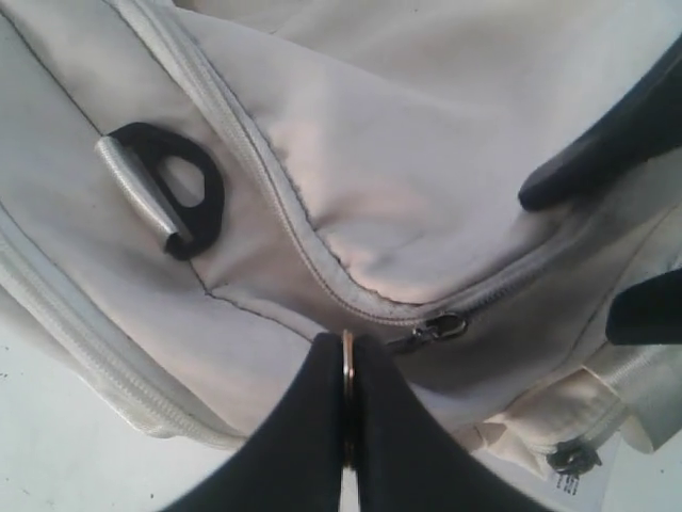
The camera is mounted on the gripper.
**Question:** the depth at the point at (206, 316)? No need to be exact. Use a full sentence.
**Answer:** From where the picture was taken, the point at (206, 316) is about 15 cm away.

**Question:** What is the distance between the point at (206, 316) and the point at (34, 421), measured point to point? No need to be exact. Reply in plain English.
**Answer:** Straight-line distance, the point at (206, 316) to the point at (34, 421): 23 cm.

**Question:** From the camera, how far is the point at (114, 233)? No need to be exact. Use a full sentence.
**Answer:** The depth of the point at (114, 233) is 16 cm.

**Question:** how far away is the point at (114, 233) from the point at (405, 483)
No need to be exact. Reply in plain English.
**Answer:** Straight-line distance, the point at (405, 483) to the point at (114, 233): 12 cm.

